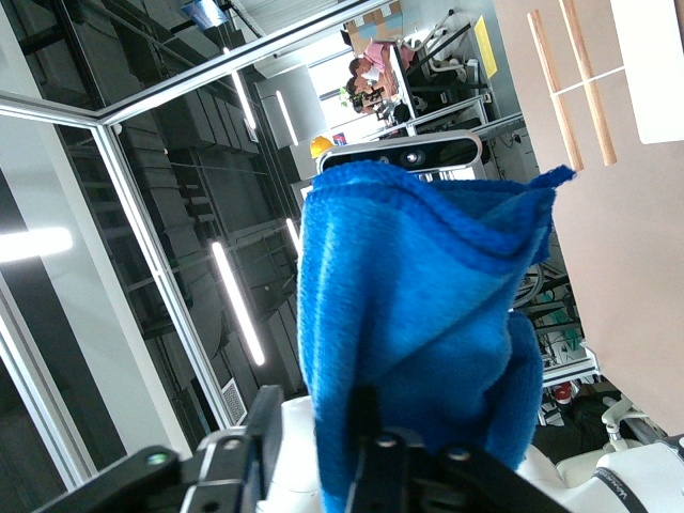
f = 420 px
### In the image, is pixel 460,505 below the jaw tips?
yes

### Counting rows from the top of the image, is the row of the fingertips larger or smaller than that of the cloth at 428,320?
larger

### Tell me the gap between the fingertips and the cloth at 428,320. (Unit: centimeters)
roughly 6.8 cm

